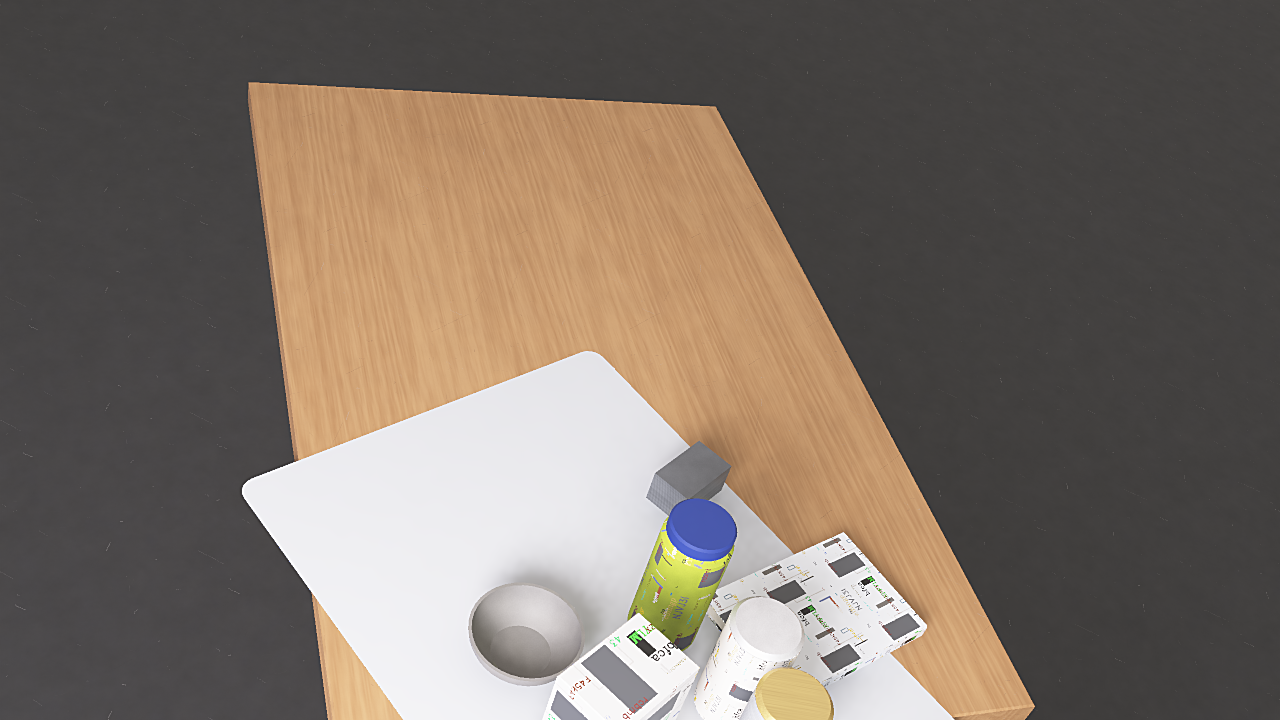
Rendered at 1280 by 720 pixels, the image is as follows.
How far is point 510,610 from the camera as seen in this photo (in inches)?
47.78

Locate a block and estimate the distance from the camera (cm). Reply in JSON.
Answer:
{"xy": [688, 478], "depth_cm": 135.1}

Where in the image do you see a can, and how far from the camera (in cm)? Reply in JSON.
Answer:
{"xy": [747, 655], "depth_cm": 111.3}

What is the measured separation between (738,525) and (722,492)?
0.044 meters

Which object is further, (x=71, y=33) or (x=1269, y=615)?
(x=71, y=33)

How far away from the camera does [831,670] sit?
124.8 cm

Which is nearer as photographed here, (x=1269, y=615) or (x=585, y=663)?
(x=585, y=663)

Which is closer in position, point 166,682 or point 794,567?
point 794,567

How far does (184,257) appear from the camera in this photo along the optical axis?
9.186ft

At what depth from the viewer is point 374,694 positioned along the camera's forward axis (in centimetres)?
113.5

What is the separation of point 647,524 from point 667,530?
193mm

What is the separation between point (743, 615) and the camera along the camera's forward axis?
1132mm

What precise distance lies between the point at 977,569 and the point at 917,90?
6.190 feet

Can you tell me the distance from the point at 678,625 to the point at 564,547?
15.6cm

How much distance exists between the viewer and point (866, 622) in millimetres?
1300

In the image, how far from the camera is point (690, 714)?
3.918 feet

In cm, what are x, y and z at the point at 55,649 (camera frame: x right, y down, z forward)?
(-90.7, 44.9, 209.1)

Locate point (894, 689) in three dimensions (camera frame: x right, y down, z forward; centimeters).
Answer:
(23.9, 31.0, 126.8)

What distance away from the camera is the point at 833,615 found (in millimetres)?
1296
